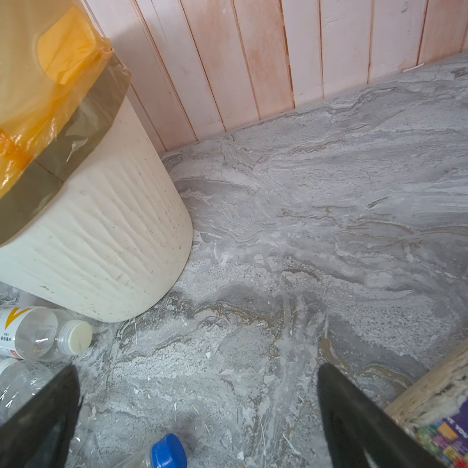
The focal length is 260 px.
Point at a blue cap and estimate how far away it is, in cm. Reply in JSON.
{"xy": [167, 452], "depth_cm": 22.3}
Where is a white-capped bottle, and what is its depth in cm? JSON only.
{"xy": [39, 334], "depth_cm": 34.4}
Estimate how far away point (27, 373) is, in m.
0.32
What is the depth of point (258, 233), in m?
0.35
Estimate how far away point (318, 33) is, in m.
0.41
